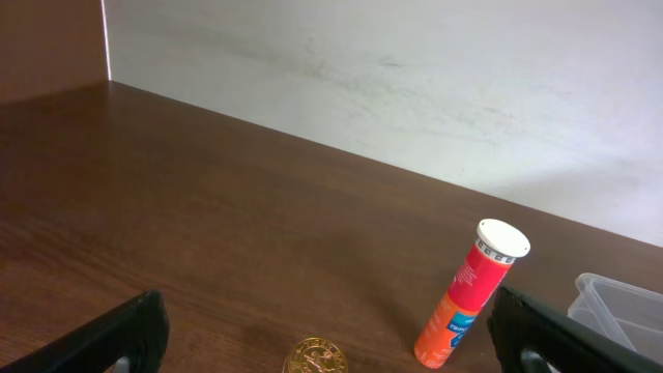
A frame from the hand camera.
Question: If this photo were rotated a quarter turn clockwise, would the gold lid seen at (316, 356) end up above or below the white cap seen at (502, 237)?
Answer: above

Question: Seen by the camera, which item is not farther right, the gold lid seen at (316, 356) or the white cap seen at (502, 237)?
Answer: the gold lid

